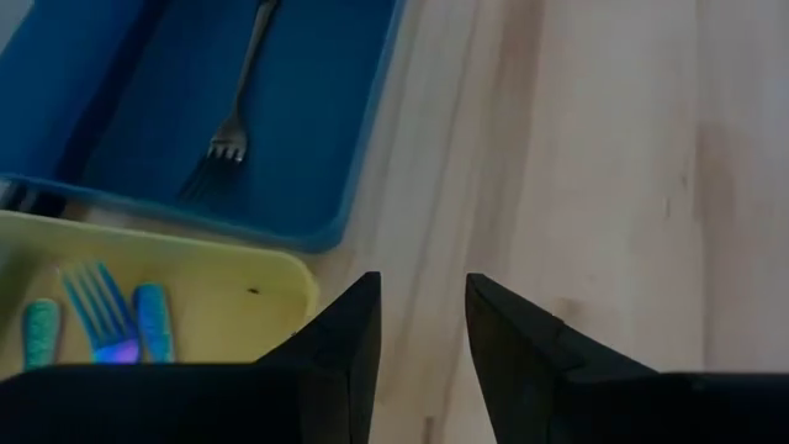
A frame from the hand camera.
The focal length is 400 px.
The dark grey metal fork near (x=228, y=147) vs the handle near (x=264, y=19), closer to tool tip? The dark grey metal fork
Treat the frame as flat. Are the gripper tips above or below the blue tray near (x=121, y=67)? Below
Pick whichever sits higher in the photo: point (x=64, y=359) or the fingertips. The fingertips
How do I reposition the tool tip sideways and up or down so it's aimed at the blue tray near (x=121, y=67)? Left by 7.5 inches; up by 2.6 inches
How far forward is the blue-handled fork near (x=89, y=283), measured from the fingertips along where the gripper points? 4.0 inches
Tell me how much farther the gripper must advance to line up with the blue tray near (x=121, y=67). 7.1 inches
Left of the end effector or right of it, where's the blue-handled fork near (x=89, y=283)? Left
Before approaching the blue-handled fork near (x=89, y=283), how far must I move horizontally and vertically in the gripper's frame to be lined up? Left by 7.3 inches; down by 2.0 inches
